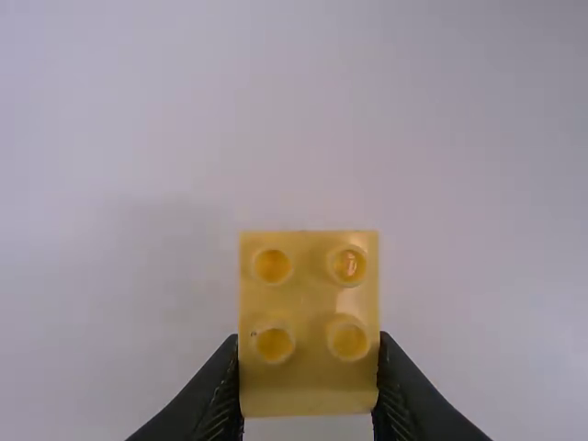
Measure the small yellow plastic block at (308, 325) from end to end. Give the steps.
True size: about 4.1 cm
Edges: (308, 232), (309, 415)
Size in the image = sqrt((309 - 308)^2 + (415 - 232)^2) = 183 px
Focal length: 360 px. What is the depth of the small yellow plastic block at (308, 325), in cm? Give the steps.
Depth = focal length * true size / size in the image = 360 * 4.1 / 183 = 8.1 cm
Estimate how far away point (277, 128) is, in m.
0.16
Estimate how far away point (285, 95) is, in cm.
15.8
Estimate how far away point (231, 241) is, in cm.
15.1
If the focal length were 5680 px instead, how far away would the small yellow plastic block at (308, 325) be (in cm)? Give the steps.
Depth = focal length * true size / size in the image = 5680 * 4.1 / 183 = 127.3 cm
